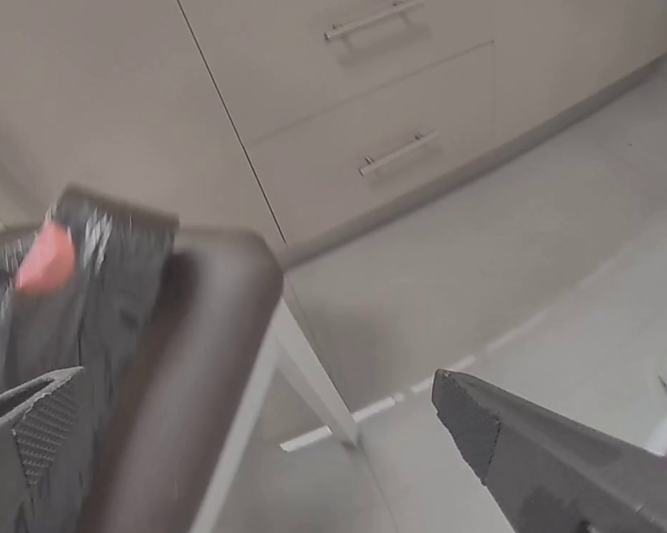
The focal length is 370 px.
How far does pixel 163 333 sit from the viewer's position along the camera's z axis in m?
0.17

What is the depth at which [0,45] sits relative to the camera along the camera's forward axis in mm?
256

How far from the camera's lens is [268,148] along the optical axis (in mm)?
504

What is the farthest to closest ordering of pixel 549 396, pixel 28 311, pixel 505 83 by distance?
pixel 505 83
pixel 549 396
pixel 28 311

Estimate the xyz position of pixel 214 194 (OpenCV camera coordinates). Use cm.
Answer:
(-17.3, -10.3, 52.0)

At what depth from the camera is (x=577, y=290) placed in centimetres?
61.1

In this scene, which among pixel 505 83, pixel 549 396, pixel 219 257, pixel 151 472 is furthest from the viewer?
pixel 505 83

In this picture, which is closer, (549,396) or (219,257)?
(219,257)

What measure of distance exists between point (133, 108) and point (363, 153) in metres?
0.35

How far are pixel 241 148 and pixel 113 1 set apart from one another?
0.26 meters

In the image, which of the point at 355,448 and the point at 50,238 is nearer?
the point at 50,238

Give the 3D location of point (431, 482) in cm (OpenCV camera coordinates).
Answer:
(14.2, 29.7, 49.4)

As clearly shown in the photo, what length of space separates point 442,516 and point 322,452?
0.620 feet

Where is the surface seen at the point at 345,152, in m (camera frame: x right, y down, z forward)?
(0.022, -0.176, 0.565)

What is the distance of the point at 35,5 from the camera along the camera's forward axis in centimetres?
24.9

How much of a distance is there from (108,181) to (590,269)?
80.0 centimetres

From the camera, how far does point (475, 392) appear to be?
0.10 m

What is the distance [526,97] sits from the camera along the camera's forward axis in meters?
0.65

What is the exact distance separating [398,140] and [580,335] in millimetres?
430

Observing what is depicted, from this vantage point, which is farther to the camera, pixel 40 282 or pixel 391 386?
pixel 391 386

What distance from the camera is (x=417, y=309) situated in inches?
26.05

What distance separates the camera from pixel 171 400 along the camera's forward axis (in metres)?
0.16

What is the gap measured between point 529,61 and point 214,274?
2.258 ft
